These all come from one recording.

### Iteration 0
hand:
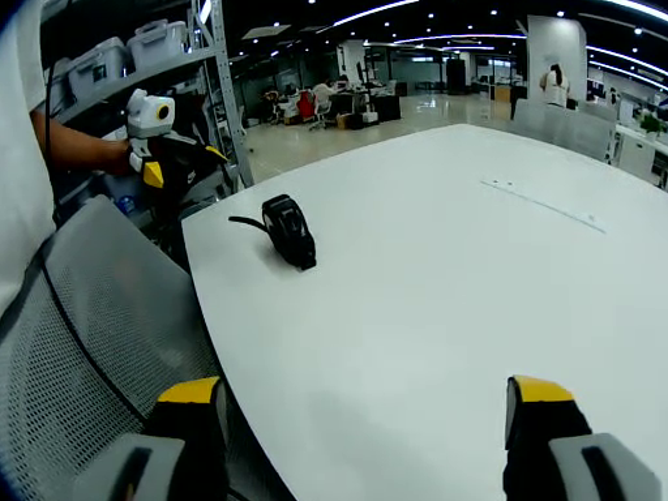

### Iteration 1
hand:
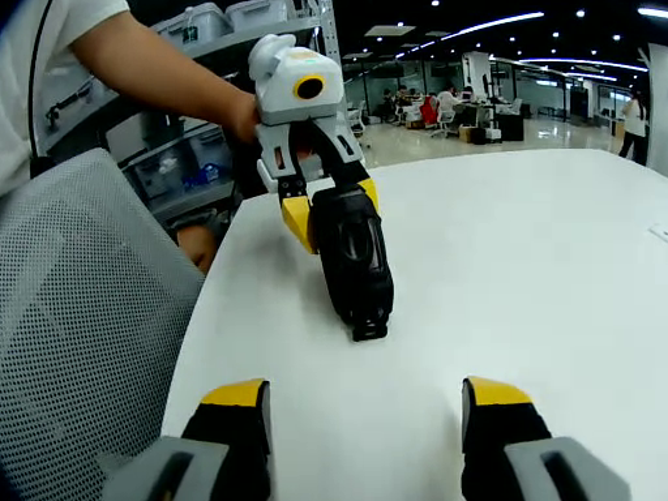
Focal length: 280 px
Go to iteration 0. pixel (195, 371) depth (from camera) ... 264 mm.
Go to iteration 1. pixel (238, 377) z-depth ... 170 mm.

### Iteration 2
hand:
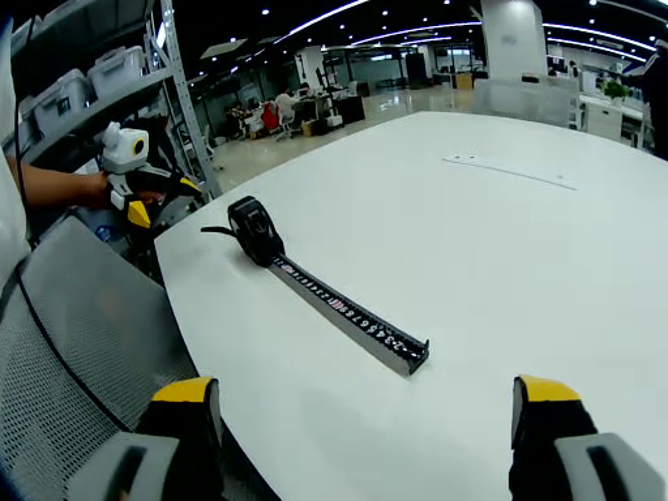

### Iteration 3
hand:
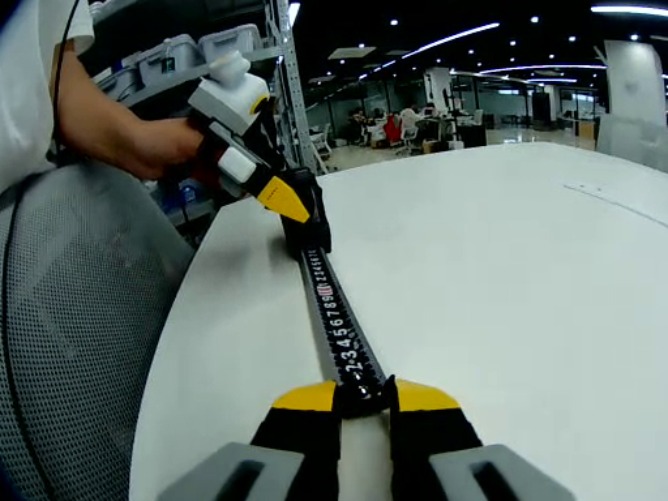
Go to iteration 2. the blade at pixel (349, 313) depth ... 251 mm.
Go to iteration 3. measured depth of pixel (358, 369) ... 123 mm.
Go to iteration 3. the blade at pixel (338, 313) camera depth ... 170 mm.
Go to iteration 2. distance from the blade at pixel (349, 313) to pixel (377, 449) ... 127 mm.
